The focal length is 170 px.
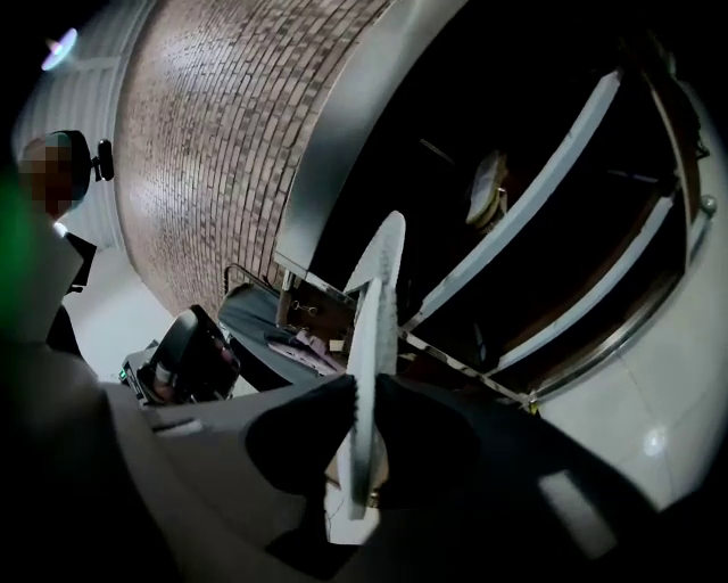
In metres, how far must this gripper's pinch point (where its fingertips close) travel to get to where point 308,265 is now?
0.25

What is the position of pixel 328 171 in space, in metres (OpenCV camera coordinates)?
(-0.053, -0.168, 0.205)

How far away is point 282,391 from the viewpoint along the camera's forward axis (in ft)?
0.23

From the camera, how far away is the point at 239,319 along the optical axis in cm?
63.6

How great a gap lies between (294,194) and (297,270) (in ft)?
0.46

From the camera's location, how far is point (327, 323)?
440mm

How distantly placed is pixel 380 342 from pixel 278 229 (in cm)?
89.6

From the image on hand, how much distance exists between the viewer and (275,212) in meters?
0.74

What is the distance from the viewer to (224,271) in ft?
2.45

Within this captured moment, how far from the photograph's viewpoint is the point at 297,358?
0.61 m

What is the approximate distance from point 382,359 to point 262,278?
114.1 centimetres

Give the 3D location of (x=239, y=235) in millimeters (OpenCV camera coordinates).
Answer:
(-757, -346, 858)

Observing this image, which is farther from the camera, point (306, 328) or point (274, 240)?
point (274, 240)

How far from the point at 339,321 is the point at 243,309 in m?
0.56

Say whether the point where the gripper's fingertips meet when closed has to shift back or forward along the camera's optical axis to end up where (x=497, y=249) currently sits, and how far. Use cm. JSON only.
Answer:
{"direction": "forward", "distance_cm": 11.8}

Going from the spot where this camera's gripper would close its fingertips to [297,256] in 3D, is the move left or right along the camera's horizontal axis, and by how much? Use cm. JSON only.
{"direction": "left", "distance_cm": 12.1}

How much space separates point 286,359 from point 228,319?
313mm

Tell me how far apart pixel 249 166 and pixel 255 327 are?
767 mm

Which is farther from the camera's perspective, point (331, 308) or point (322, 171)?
point (331, 308)

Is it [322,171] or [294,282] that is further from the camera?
[294,282]

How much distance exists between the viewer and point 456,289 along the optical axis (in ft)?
0.90

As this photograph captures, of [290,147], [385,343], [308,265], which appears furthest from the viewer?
[290,147]

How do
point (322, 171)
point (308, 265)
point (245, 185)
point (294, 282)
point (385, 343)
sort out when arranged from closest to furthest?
point (385, 343), point (322, 171), point (308, 265), point (294, 282), point (245, 185)

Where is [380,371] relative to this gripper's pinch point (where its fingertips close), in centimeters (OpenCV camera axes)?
(1.6, -0.3, -0.3)

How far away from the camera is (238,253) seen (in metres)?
0.93

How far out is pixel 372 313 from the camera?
0.387 feet

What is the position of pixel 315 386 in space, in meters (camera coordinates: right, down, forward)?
(-0.026, 0.048, 0.080)
